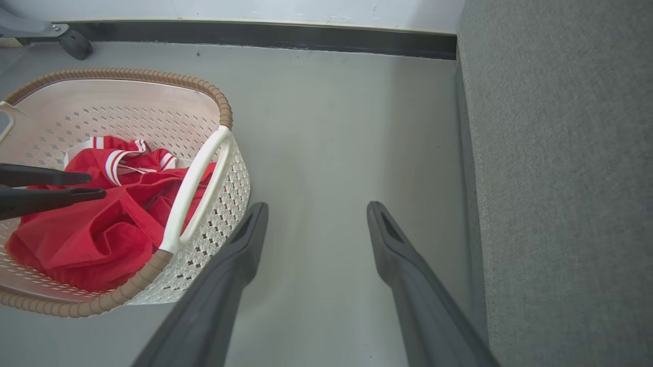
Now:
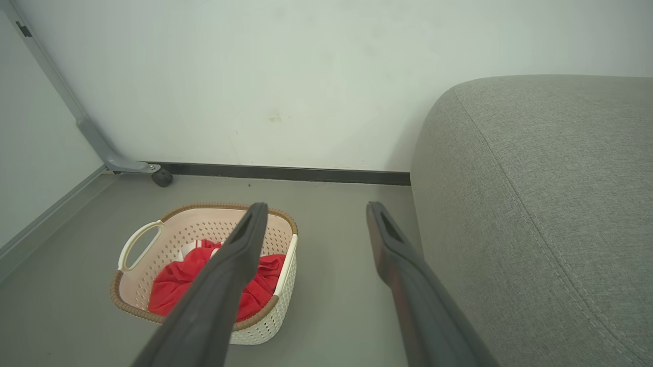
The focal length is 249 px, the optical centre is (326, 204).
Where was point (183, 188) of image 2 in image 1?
[104, 60]
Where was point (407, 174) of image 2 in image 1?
[451, 38]
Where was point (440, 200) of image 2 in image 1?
[570, 45]
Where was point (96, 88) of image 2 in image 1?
out of view
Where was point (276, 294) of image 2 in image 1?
[162, 251]
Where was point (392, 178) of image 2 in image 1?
[422, 43]
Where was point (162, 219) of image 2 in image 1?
[9, 100]
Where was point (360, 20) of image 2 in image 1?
out of view
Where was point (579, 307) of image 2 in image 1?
out of view
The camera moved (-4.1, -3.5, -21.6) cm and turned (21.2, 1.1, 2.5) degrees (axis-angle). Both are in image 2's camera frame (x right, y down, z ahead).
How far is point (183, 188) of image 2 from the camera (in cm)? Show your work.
Same point in image 1: (104, 60)
Lens distortion: too large to triangulate
Depth ~ 79.4 cm
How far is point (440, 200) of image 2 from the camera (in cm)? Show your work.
Same point in image 1: (570, 45)
Lens distortion: too large to triangulate
Depth ~ 37.0 cm
